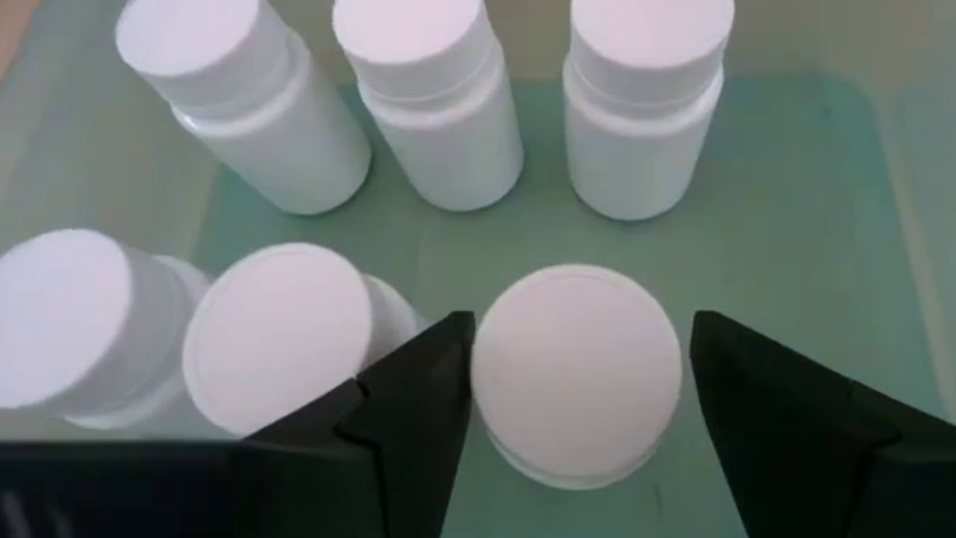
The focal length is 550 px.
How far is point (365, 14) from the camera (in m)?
0.124
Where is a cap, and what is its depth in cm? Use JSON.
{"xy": [575, 369], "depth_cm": 8.9}
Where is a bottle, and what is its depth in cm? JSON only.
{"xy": [205, 41], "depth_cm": 12.7}
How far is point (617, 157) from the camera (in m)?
0.140
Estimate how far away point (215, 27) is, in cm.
12.8
